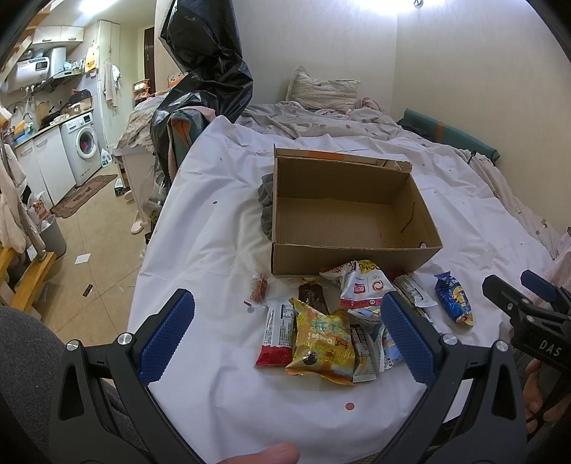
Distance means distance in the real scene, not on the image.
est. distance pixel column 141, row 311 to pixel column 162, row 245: 136 millimetres.
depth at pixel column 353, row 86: 1458 millimetres.
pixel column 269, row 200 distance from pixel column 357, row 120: 1063 millimetres.
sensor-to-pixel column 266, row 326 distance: 263 millimetres.
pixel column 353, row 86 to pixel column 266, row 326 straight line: 1845 millimetres.
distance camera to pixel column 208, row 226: 428 millimetres.
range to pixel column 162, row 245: 365 millimetres.
